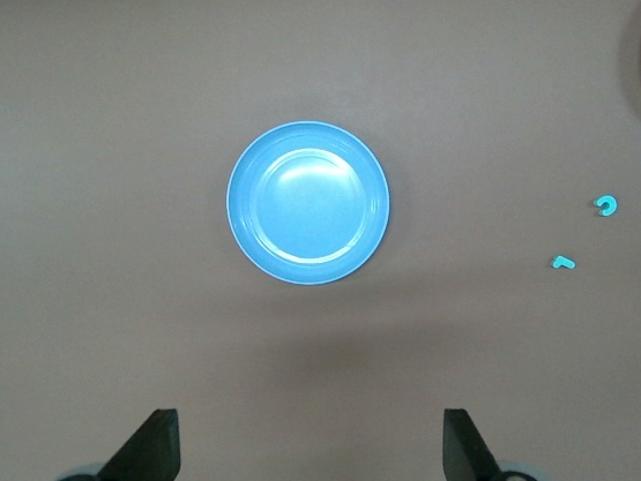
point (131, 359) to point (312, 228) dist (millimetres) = 305
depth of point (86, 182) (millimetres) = 586
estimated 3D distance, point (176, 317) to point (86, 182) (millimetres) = 208
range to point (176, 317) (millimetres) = 598
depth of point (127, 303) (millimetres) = 601
